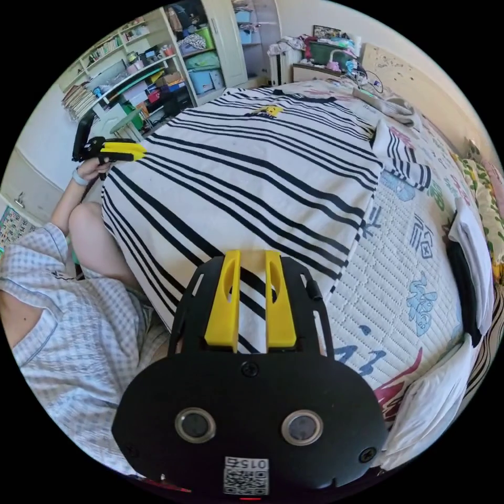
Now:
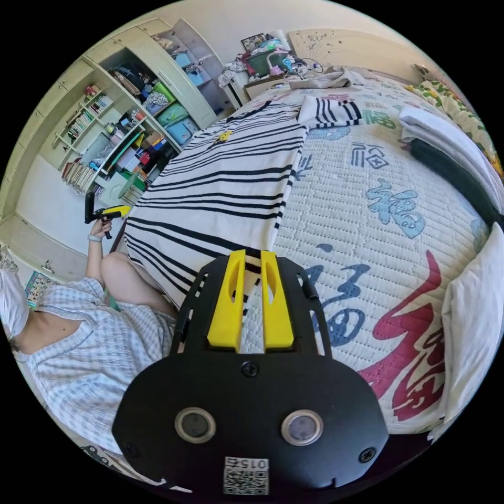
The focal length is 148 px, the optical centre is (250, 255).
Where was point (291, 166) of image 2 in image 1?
[362, 213]
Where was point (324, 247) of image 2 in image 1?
[364, 329]
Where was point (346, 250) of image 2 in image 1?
[378, 337]
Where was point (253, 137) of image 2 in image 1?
[314, 134]
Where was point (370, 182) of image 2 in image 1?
[416, 273]
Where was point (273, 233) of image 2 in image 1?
[327, 297]
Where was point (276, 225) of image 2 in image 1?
[333, 288]
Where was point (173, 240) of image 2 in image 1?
[178, 248]
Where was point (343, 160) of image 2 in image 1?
[405, 233]
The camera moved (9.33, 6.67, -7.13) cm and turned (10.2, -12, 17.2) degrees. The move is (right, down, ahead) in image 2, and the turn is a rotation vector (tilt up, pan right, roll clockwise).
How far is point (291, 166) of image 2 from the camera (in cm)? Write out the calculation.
Same point in image 1: (362, 213)
Lens distortion: too large to triangulate
Depth by eye ≈ 20.5 cm
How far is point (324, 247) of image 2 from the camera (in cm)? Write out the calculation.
Same point in image 1: (364, 329)
Lens distortion: too large to triangulate
Depth by eye ≈ 15.2 cm
